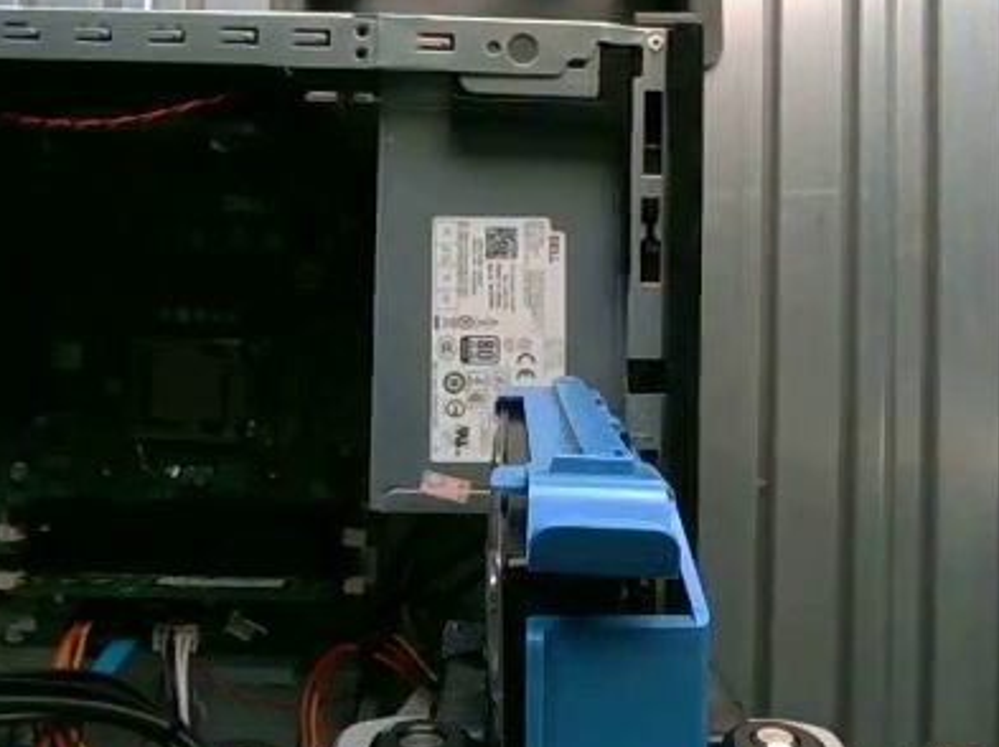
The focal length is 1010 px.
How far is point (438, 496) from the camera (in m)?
0.317
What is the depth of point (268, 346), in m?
0.451
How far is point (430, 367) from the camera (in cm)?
31.7
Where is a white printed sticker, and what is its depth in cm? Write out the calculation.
Position in the image: (499, 265)
Endpoints: (430, 340), (565, 340)
Span in pixels = 565 - 430 = 135 px
Physical span: about 4.3 cm
Distance = focal length * physical span / span in pixels = 1010 * 4.3 / 135 = 32.2 cm
